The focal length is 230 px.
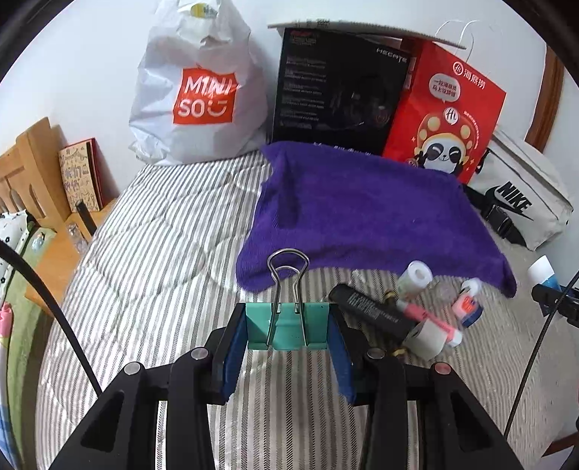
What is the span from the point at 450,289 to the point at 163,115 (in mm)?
452

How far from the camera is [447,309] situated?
0.678 ft

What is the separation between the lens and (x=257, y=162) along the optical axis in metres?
0.366

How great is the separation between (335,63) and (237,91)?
0.164 metres

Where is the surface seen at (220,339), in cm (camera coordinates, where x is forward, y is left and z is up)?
(8.0, 2.7, -4.0)

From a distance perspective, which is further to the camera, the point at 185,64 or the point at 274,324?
the point at 185,64

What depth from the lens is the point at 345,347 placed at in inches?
2.95

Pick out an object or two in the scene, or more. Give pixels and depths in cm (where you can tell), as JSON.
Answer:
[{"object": "wooden headboard", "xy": [16, 177]}, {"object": "teal binder clip", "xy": [286, 326], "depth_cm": 10.6}, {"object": "black lighter-like stick", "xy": [369, 309], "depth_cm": 17.7}, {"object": "black box", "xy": [339, 95], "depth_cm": 32.4}, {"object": "white Miniso bag", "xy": [200, 99], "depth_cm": 25.5}]

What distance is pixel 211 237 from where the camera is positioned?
0.800ft

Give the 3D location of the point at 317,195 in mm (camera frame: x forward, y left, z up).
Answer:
(308, -38, 54)

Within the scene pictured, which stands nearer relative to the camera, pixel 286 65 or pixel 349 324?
pixel 349 324

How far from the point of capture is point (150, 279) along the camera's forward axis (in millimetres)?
196

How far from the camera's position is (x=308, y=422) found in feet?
0.411

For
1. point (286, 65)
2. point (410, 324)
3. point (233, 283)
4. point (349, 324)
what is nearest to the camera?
point (410, 324)

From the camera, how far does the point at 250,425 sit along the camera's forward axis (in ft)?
0.396

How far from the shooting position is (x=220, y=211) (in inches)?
10.78

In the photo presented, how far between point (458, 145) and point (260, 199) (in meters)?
0.407

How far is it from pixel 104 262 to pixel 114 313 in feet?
0.236
